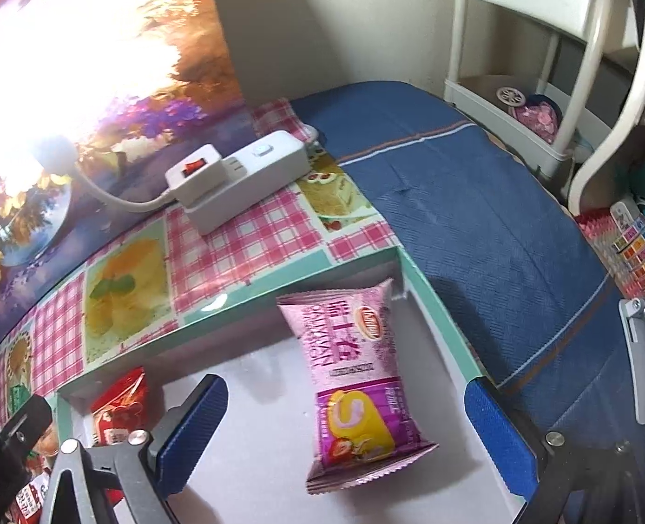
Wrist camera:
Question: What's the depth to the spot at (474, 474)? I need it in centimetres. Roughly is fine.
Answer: 11 centimetres

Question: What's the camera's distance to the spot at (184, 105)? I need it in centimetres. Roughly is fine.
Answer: 21 centimetres

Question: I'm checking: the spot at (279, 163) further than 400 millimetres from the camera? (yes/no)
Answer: no

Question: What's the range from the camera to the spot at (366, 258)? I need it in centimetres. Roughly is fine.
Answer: 16 centimetres

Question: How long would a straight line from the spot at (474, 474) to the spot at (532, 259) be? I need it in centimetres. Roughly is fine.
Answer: 16 centimetres

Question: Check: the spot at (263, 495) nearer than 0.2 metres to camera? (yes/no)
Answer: yes

